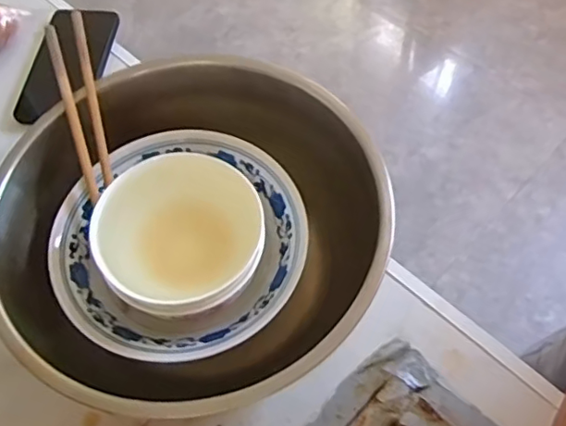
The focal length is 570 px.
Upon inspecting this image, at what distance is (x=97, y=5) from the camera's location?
1686mm

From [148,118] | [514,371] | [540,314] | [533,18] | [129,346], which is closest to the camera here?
[129,346]

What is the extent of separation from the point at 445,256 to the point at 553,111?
526 millimetres

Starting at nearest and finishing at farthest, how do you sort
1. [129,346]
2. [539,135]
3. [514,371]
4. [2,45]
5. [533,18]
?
[129,346] < [514,371] < [2,45] < [539,135] < [533,18]

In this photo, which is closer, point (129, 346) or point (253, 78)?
point (129, 346)

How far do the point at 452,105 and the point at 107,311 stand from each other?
50.22 inches

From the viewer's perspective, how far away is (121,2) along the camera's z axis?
166.8cm

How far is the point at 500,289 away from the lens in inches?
49.54

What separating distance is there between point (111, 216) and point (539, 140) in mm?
1262

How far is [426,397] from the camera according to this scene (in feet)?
1.442

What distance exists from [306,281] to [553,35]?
1450 mm

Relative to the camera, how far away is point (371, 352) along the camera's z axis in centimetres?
45.8

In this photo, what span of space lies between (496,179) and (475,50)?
45.7 centimetres

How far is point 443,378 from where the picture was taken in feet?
1.470

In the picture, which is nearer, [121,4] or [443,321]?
[443,321]

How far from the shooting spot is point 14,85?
0.599 metres

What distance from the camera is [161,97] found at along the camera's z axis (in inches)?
19.38

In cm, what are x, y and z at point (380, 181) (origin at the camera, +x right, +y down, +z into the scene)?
(7.1, -2.3, 41.9)

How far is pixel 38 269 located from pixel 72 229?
4.5 cm

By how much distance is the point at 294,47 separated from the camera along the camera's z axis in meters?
1.631

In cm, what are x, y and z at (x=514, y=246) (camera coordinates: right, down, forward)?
(52.5, 7.6, 129.6)

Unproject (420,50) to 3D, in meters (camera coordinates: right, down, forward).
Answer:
(0.394, -0.466, 1.643)
